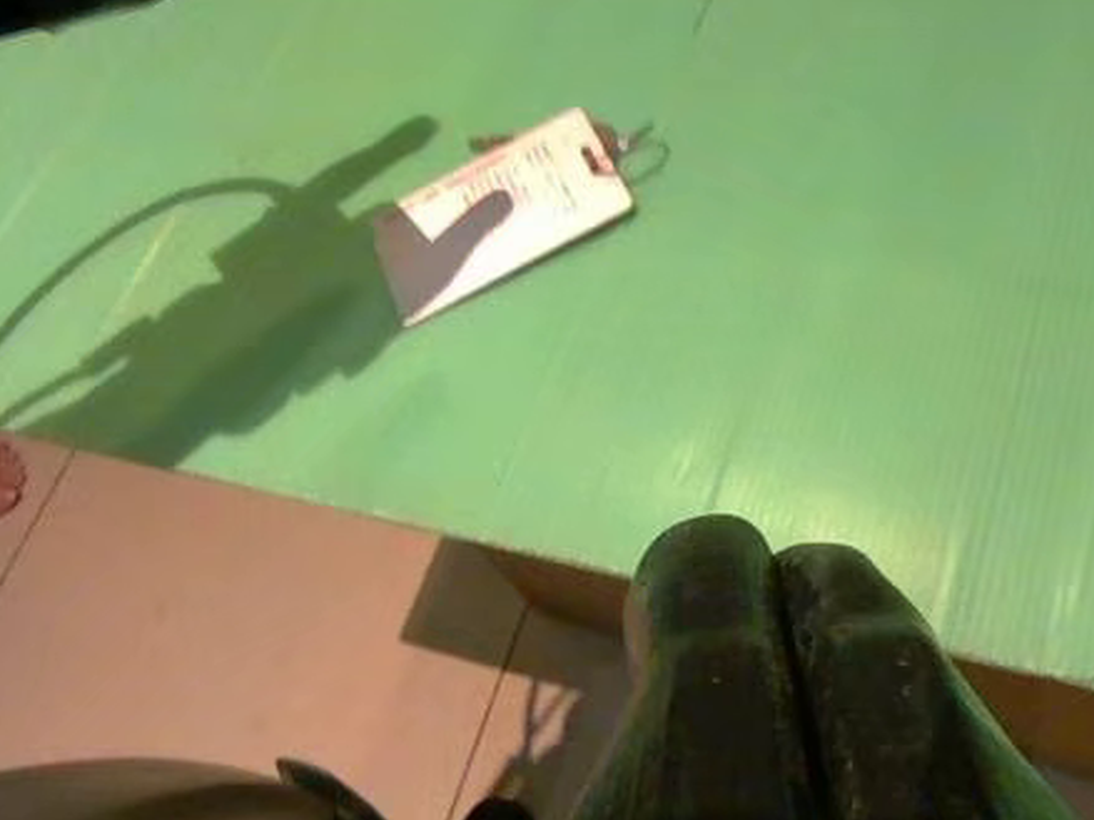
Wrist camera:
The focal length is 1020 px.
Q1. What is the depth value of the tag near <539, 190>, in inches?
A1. 12.5 inches

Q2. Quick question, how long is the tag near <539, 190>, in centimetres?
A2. 8.0 centimetres

